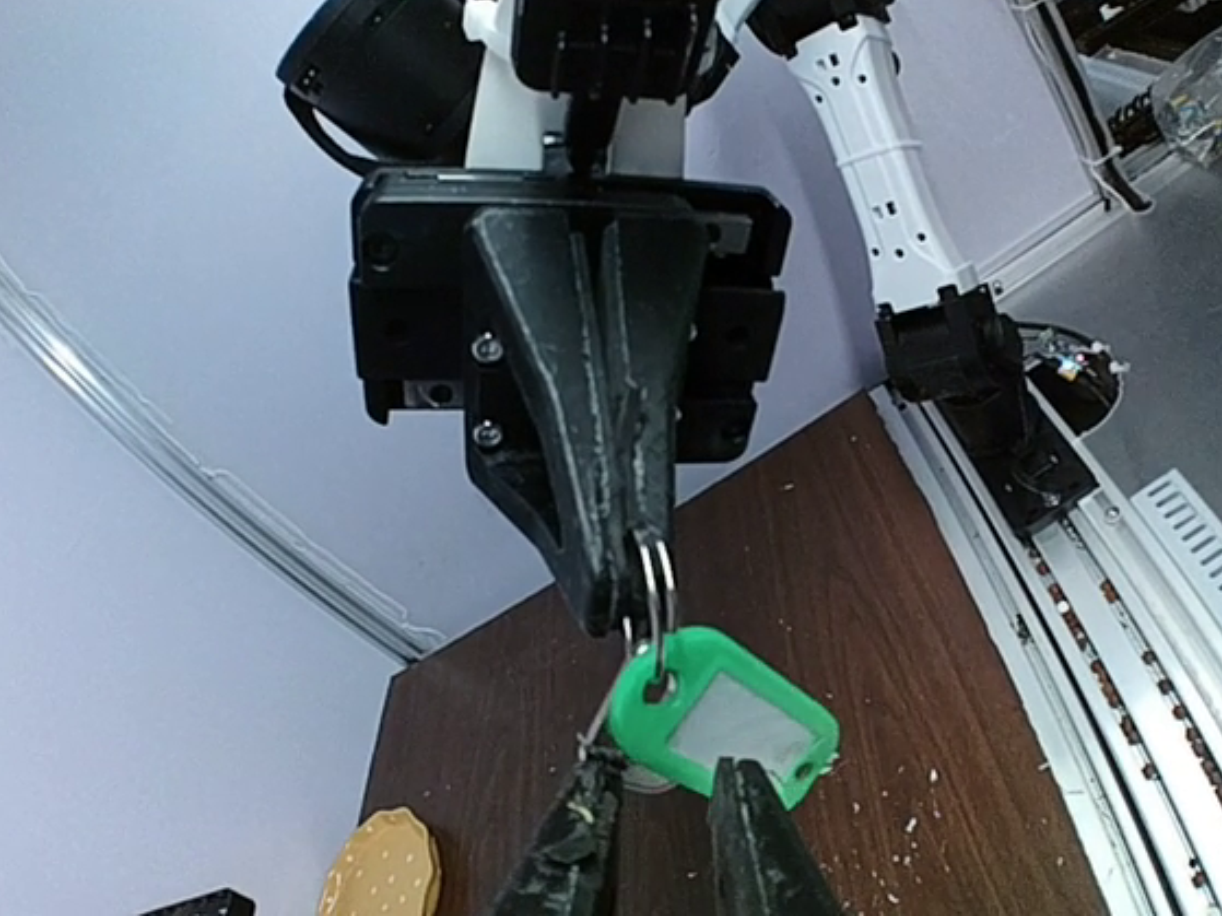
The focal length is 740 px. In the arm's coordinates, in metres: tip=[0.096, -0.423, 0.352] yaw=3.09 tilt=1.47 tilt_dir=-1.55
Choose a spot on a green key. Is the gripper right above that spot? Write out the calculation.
Green key: at (722, 702)
Spot straight below the gripper: (666, 789)
Error right in the image ~ 0.012 m
Error up in the image ~ 0.009 m
Image right, in the arm's axes = (cos(yaw), sin(yaw)) = (cos(3.09), sin(3.09)) = (-0.999, 0.052)
Image up, in the arm's axes = (-sin(yaw), cos(yaw)) = (-0.052, -0.999)
Move = error right * image right + error up * image up = 0.012 * (-0.999, 0.052) + 0.009 * (-0.052, -0.999) = (-0.012, -0.008) m
Goal = tip + move = (0.096, -0.423) + (-0.012, -0.008) = (0.084, -0.431) m
Length of the move = sqrt((-0.012)**2 + (-0.008)**2) = 0.014 m
Lined up (within 0.02 m)? 0.014 < 0.02, so yes
